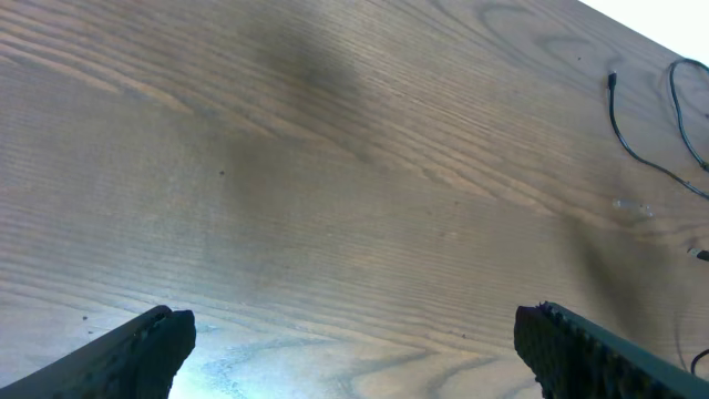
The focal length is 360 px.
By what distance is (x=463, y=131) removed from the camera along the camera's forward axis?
0.430 metres

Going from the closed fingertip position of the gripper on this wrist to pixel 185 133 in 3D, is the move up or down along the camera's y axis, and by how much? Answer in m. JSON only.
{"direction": "up", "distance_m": 0.093}

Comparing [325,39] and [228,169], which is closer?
[228,169]

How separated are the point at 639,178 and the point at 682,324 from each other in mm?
217

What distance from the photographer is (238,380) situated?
1.004 ft

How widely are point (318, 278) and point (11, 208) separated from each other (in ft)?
0.809

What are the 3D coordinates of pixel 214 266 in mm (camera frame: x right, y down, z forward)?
(-125, 58, 313)

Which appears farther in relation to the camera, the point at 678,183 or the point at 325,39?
the point at 678,183

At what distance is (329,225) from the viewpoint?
1.165 ft

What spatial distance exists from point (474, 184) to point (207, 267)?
0.301m

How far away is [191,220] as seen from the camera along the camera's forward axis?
0.313 meters

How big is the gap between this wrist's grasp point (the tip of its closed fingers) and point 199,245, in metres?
0.256

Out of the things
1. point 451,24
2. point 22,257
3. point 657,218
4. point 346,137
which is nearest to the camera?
point 22,257

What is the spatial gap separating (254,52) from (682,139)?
0.677 m

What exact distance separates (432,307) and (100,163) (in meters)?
0.337

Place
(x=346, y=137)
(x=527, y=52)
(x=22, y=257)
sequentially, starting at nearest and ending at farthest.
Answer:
(x=22, y=257) → (x=346, y=137) → (x=527, y=52)

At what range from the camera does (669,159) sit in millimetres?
563

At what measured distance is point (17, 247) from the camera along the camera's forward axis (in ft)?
0.880

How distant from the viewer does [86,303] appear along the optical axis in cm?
27.8

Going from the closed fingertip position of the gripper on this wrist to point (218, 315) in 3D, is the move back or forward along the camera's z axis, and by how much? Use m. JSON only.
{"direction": "forward", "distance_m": 0.213}

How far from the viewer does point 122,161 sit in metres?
0.301

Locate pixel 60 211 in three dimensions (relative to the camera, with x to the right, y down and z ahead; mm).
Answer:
(-235, 9, 281)

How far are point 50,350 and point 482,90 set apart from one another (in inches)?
19.51

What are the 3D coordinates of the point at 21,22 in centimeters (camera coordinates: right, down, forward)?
(-27.4, -14.5, 29.2)

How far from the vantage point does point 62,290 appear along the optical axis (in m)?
0.273

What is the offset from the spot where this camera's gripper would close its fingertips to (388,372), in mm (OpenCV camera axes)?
(31, 137, 258)

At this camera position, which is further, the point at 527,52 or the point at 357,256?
the point at 527,52
